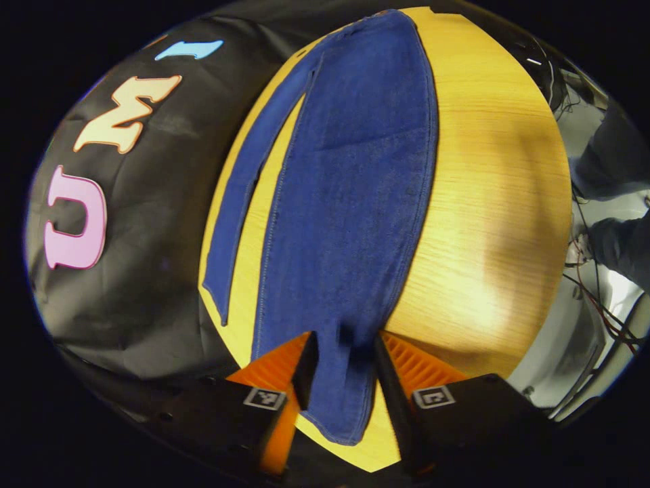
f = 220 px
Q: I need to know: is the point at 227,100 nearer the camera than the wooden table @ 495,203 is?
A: no
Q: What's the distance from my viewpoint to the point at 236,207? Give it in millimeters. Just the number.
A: 365
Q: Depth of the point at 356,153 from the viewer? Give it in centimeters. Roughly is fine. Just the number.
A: 17
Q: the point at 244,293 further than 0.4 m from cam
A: no
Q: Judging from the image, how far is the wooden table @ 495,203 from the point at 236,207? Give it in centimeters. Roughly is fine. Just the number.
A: 38
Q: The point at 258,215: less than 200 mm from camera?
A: no
